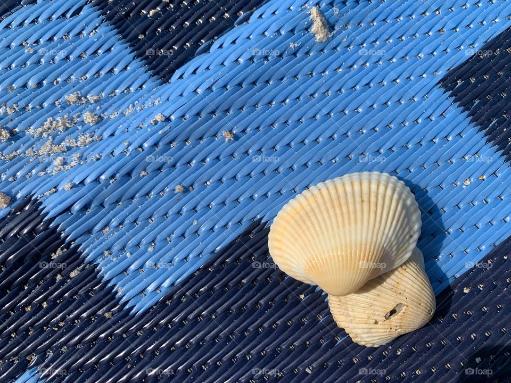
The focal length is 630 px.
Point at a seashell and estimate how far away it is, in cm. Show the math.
Pixel: (346, 231)
Edge pixels: (271, 256), (417, 207)
Apparent size = sqrt((417 - 271)^2 + (256 - 207)^2) = 154 px
Physical size ≈ 4.9 cm
Distance = focal length * physical size / apparent size = 630 * 4.9 / 154 = 20.0 cm
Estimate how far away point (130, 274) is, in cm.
20.3
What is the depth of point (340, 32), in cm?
21.0
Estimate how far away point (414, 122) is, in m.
0.210
